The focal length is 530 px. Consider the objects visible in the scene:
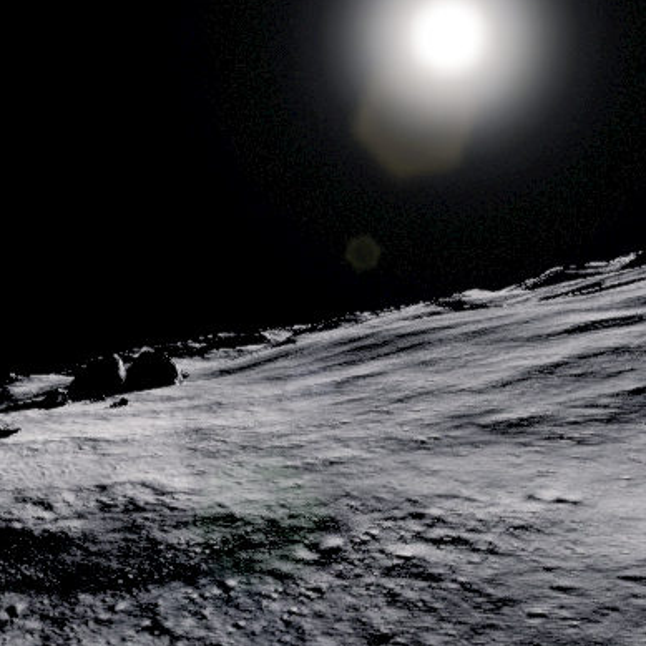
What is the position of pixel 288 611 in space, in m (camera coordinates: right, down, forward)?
(-1.09, 9.49, 17.65)

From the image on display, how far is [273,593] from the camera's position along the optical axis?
19.0 m

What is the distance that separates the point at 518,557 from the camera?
57.5 ft

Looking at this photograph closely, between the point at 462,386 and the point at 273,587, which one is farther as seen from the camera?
the point at 462,386

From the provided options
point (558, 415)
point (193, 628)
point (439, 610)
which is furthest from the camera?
point (558, 415)

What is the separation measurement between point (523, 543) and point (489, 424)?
15914 millimetres

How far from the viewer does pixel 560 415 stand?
32506mm

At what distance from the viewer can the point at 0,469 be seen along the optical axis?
123ft

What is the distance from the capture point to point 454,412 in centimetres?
3840

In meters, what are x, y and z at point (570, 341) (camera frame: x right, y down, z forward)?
(27.59, 2.16, 58.09)

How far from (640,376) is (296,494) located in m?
26.1

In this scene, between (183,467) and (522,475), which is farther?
(183,467)

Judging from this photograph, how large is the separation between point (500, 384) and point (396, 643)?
3272 centimetres

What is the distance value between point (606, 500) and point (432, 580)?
7803 mm

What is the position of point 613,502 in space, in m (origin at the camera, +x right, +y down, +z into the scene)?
(10.92, 6.76, 19.67)

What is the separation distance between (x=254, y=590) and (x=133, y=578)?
6.01 meters

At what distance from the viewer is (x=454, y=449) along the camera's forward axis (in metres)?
30.1

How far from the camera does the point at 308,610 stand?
1746 centimetres

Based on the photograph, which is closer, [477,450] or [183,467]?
[477,450]

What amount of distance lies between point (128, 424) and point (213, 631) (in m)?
42.8

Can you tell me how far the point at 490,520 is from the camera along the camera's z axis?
20.6 meters

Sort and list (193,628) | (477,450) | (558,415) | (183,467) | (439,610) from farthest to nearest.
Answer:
1. (183,467)
2. (558,415)
3. (477,450)
4. (193,628)
5. (439,610)

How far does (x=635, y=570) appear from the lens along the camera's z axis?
15.2m
